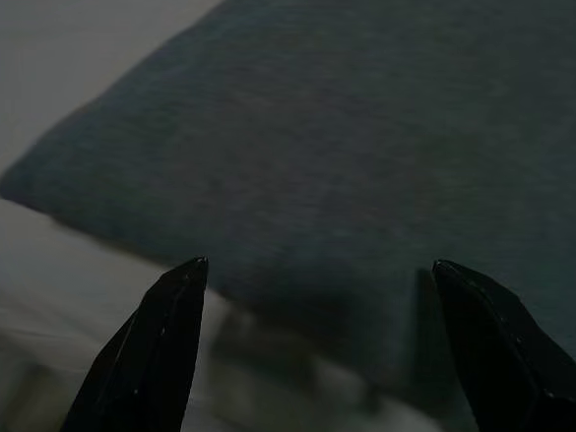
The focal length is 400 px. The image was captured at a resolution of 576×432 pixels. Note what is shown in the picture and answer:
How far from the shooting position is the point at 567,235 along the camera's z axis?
121 millimetres

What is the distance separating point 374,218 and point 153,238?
0.070 metres

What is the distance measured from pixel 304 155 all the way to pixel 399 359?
0.236ft

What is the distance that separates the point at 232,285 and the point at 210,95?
7.7cm

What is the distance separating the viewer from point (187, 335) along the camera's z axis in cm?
9.2

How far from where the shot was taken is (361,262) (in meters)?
0.121

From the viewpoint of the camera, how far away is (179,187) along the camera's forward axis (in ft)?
0.471

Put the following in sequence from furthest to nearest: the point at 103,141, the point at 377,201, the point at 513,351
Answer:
1. the point at 103,141
2. the point at 377,201
3. the point at 513,351

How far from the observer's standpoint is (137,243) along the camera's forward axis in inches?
5.04

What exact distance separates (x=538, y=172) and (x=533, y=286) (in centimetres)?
4.0

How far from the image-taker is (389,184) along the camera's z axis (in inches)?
5.16

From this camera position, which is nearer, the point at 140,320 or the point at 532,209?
the point at 140,320

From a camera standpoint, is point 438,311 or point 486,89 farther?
point 486,89

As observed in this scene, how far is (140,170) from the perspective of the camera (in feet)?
0.487

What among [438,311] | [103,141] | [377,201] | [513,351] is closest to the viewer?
[513,351]

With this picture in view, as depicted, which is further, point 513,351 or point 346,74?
point 346,74

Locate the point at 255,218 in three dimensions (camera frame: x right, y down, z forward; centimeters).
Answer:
(-1.1, 0.1, 13.3)

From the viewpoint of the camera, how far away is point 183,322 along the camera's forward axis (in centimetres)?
9.0

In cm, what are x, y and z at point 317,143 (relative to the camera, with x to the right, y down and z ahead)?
(1.0, -2.6, 14.1)

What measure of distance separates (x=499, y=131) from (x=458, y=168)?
0.95 inches

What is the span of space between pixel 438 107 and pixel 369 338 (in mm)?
87

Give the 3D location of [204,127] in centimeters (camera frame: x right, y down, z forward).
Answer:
(-3.2, -3.4, 15.2)

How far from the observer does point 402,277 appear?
11.9 cm
